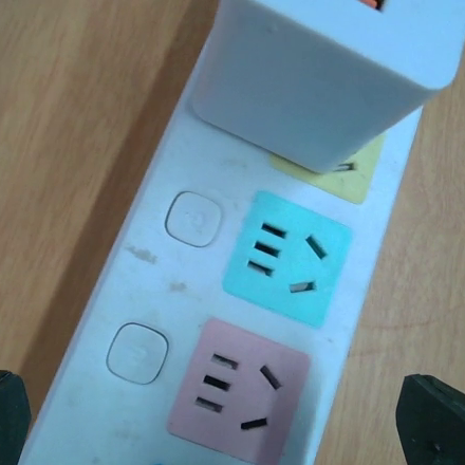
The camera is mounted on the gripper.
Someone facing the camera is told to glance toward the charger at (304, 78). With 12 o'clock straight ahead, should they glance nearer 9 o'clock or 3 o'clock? 9 o'clock.
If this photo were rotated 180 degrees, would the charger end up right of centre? No.
